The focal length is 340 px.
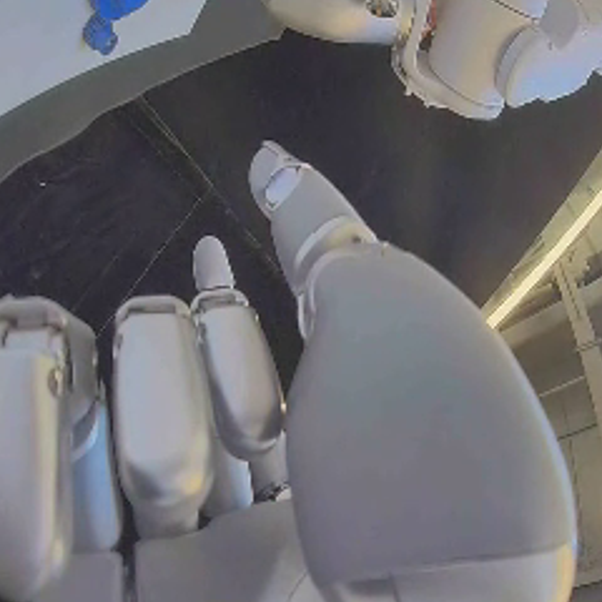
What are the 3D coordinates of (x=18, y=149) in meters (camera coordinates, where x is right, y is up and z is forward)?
(-0.235, 0.100, 0.214)

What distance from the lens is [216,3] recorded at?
346 millimetres

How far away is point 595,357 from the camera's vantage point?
1848mm

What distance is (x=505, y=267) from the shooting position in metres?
1.25

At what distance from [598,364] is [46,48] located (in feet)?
9.31

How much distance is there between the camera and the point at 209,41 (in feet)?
1.37

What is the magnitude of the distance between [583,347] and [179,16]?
9.202 ft

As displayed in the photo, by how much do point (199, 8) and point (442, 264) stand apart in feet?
3.71

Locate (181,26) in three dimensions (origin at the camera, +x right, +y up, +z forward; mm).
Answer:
(-135, 246, 320)

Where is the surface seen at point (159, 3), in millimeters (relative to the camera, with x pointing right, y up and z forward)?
(-132, 219, 251)

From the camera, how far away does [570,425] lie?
87.96 inches

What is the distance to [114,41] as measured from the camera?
0.20 m

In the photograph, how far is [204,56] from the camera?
443 mm

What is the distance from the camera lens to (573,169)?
3.498 ft

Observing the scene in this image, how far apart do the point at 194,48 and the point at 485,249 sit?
1.20m

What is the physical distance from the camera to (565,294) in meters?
2.31
